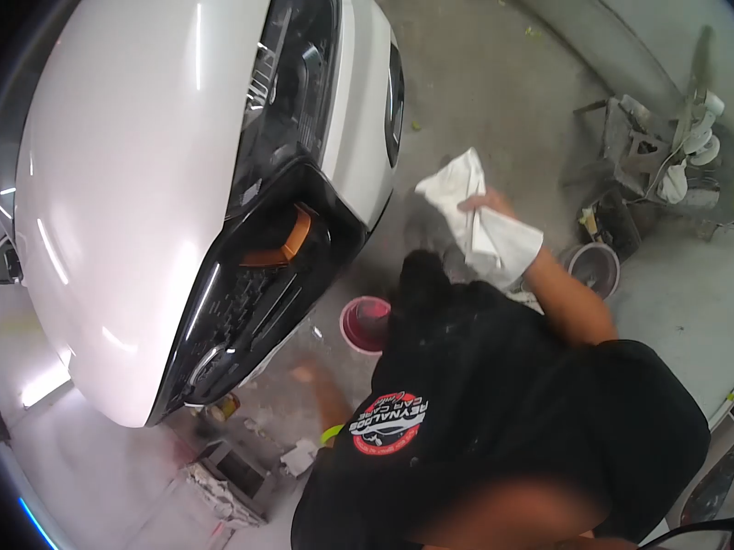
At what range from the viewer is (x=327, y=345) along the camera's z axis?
1654 mm

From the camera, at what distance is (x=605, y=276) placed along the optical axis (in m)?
0.905

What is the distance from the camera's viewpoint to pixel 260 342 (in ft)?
2.355

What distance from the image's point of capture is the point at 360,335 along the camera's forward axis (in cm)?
133.8

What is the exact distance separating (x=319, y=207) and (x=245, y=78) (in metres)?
0.286

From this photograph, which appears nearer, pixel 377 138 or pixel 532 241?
pixel 532 241

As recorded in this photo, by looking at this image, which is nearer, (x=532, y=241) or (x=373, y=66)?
(x=532, y=241)

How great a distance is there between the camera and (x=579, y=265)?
97.7 centimetres

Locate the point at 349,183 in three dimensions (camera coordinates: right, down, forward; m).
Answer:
(-0.035, -0.173, 0.515)

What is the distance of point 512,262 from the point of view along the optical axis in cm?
37.4

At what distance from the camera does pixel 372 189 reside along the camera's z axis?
1.808ft

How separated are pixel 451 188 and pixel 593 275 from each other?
1022 millimetres

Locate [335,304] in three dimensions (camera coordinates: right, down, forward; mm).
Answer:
(-177, 167, 1575)

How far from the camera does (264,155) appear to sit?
33.2 cm

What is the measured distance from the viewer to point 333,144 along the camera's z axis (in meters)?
0.429

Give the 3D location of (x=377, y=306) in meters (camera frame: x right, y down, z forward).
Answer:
(0.051, 0.155, 1.387)

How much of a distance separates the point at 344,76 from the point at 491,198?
0.310m

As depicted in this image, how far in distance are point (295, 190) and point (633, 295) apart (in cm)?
125.5

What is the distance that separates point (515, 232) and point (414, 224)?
92.7 centimetres

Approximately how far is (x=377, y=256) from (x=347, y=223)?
0.838 m
